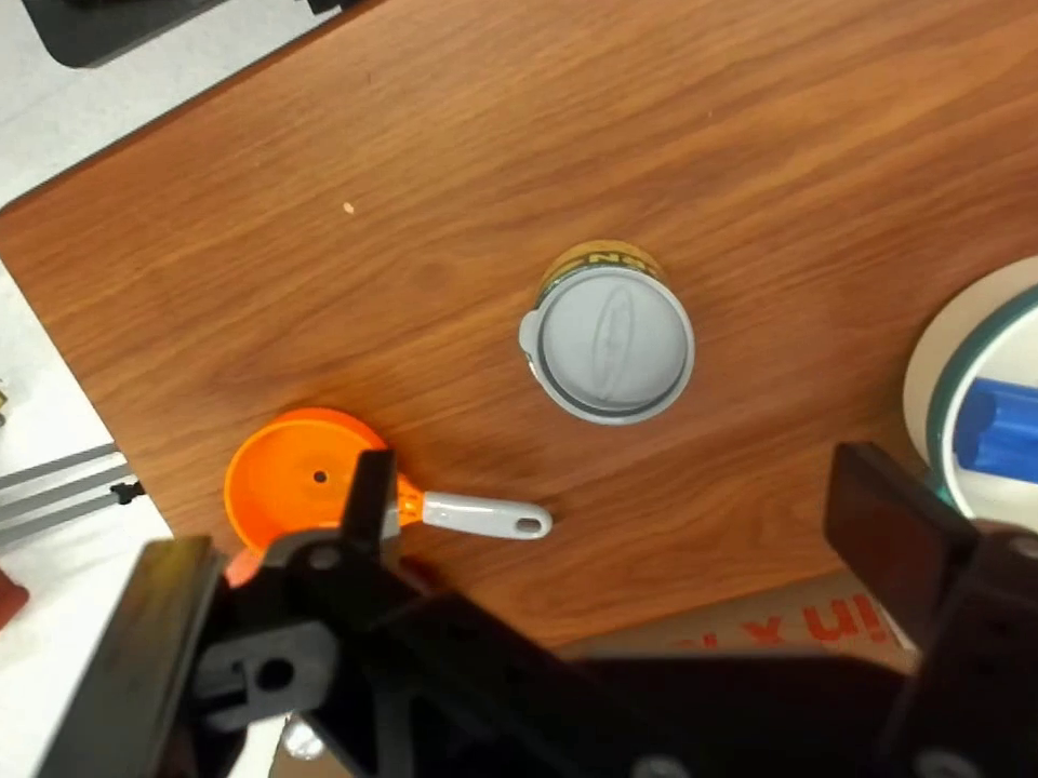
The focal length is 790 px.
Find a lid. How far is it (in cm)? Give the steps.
Location: (607, 341)
Edges: (562, 283), (663, 409)
Apparent size = √((663 - 562)² + (409 - 283)²) = 161 px
Actual size ≈ 6.4 cm
Depth = focal length × actual size / apparent size = 790 × 6.4 / 161 = 31.4 cm
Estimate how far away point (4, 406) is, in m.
1.40
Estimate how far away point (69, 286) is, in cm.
41.8
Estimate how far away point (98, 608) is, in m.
1.53
